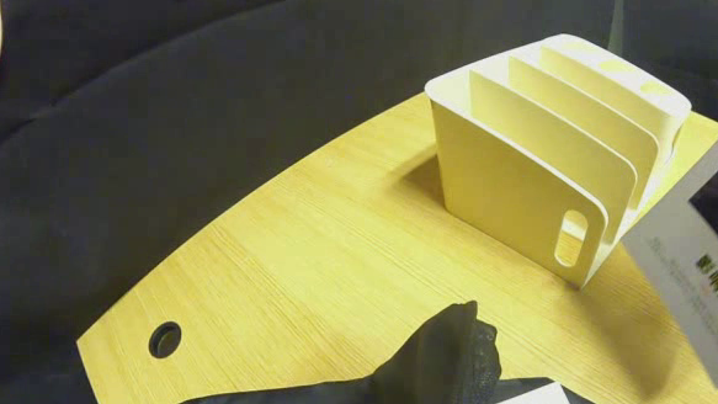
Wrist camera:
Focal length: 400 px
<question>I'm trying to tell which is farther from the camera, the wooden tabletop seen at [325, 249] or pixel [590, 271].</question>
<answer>The wooden tabletop seen at [325, 249].</answer>
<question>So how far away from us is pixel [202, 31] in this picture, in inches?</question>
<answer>Looks like 17 inches.</answer>
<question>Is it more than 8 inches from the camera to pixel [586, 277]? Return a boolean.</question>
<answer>true</answer>
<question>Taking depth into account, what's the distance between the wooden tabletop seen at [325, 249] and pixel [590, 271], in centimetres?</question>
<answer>I'd say 33 centimetres.</answer>
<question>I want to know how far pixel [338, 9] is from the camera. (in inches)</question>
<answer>Approximately 21 inches.</answer>
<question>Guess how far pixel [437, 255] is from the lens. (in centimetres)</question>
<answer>I'd estimate 47 centimetres.</answer>
